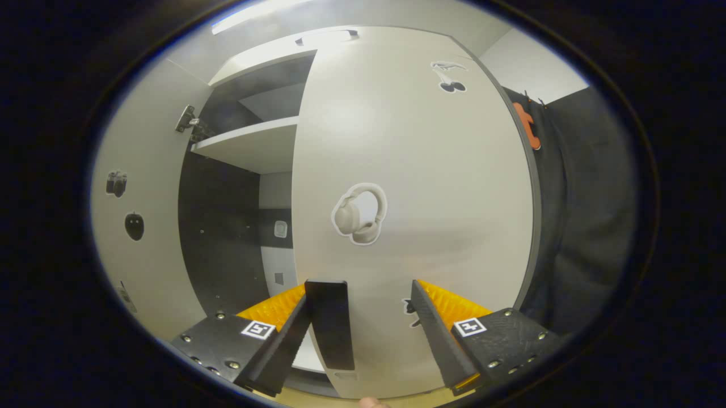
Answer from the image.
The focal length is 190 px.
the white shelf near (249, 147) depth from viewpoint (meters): 0.239
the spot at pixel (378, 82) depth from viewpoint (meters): 0.147
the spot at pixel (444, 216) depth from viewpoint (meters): 0.138
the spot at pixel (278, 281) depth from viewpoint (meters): 0.437
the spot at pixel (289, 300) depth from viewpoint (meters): 0.106
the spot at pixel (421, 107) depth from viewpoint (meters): 0.143
